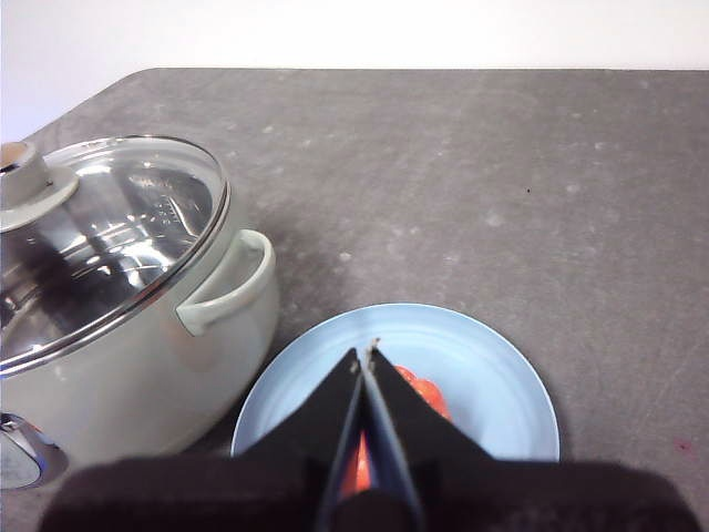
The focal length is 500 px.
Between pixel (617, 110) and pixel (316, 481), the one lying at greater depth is pixel (617, 110).
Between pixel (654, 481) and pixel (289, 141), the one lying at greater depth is pixel (289, 141).
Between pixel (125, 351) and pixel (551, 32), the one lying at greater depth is pixel (551, 32).
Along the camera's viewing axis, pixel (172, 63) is 37.9 inches out.
